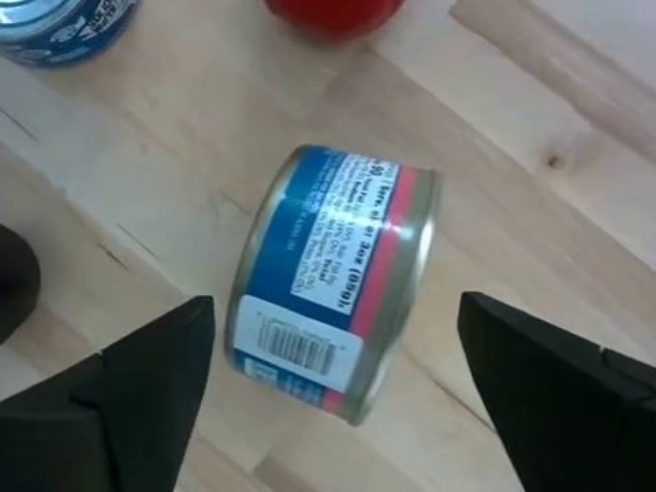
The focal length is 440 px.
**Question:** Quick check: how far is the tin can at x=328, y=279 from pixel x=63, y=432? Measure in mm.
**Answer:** 69

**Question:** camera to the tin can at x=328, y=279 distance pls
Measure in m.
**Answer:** 0.109

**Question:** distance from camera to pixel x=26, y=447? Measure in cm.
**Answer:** 4.3

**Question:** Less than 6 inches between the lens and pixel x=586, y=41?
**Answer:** Nope.

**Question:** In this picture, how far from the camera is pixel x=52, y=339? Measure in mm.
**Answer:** 193

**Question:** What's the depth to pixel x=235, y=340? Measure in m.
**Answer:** 0.119

